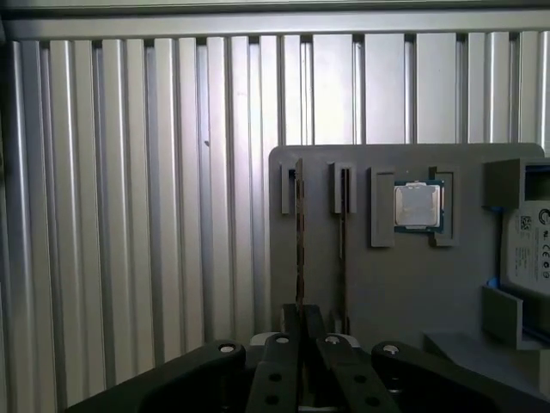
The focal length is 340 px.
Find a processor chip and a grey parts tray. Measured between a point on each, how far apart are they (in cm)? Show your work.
Processor chip: at (418, 198), depth ~ 24.3 cm
Grey parts tray: at (413, 284), depth ~ 25.6 cm
Offset in the image plane ~ 6.5 cm
Depth offset = 25.6 - 24.3 = 1.3 cm
Distance = sqrt(offset in the image plane**2 + depth offset**2) = sqrt(6.5**2 + 1.3**2) = 6.6 cm
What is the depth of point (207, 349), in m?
0.105
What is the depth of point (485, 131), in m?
0.256
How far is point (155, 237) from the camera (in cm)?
26.1
